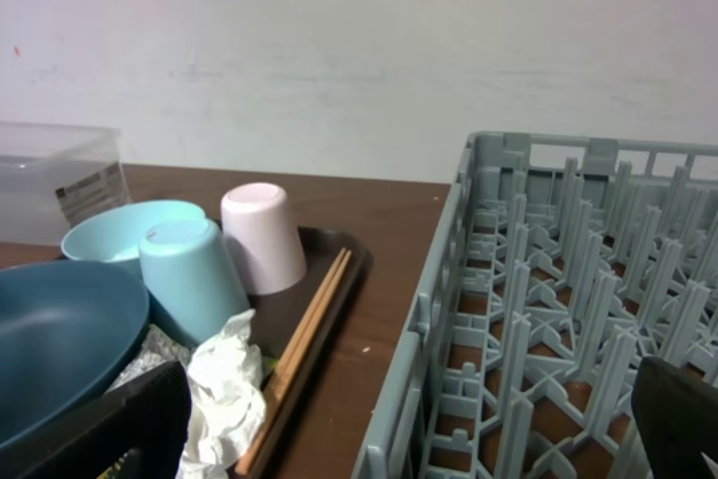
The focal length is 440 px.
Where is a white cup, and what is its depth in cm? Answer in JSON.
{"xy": [258, 221], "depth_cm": 35.6}
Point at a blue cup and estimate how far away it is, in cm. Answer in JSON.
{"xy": [190, 273], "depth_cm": 30.4}
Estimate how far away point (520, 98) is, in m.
0.551
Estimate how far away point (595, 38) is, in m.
0.505
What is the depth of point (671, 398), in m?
0.083
